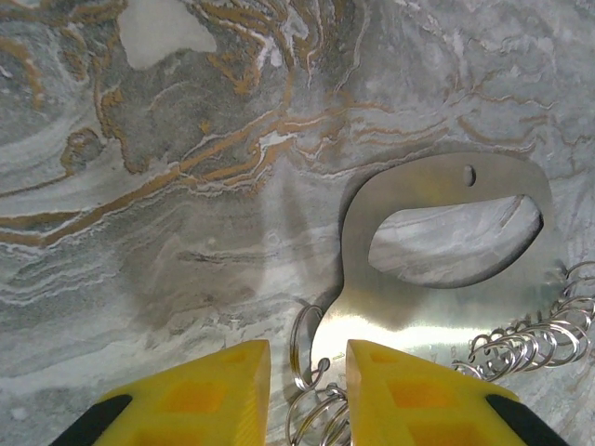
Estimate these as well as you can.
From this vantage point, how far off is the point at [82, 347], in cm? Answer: 8.0 cm
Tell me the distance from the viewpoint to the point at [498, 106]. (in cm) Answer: 14.7 cm
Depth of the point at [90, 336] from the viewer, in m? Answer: 0.081 m
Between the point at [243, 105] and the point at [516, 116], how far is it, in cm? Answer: 12.2 cm
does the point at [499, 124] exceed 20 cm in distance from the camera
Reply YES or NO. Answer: NO
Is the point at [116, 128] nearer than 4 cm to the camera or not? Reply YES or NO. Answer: NO
